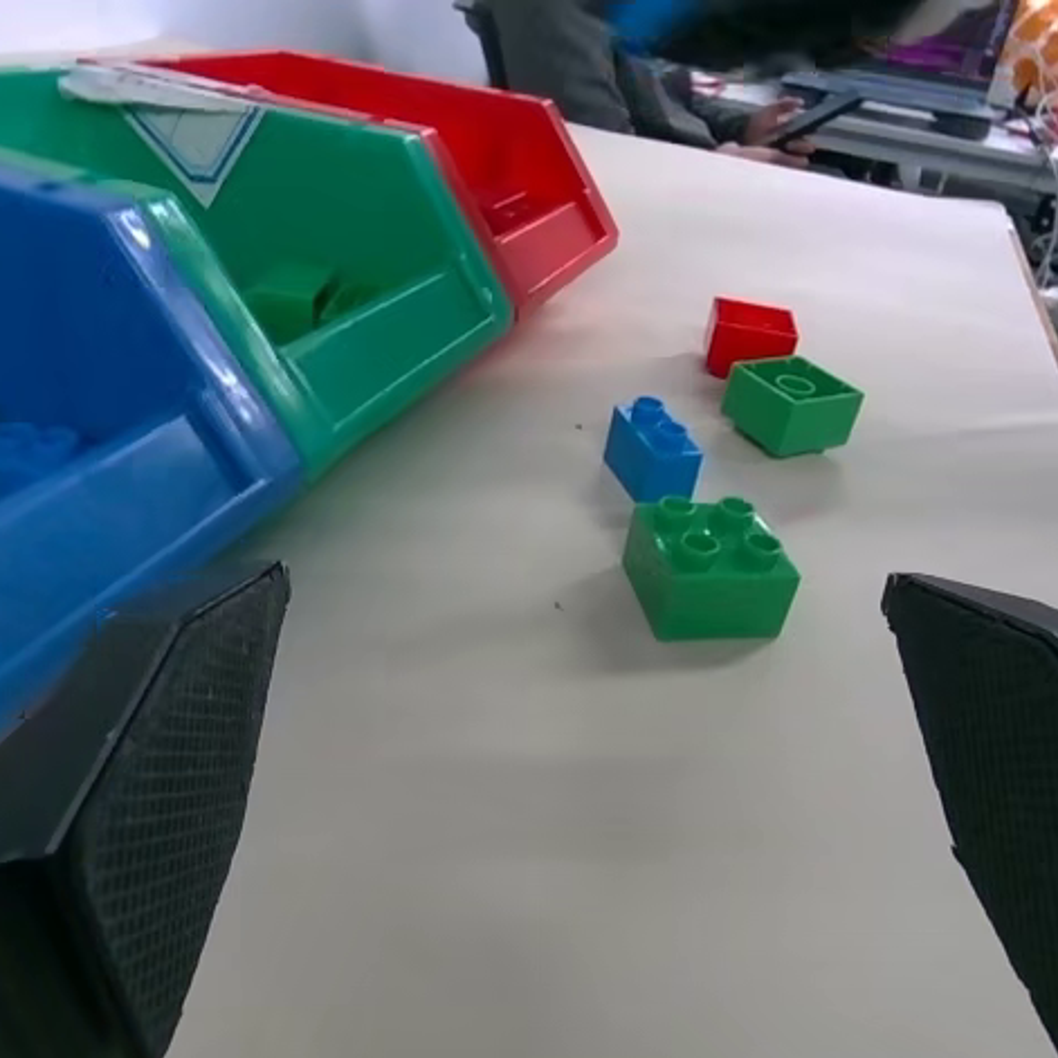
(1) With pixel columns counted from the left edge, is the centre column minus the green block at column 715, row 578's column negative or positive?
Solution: Negative
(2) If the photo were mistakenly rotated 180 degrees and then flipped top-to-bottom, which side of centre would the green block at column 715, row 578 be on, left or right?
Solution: Left
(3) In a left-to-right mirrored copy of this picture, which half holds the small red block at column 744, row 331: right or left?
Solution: Left
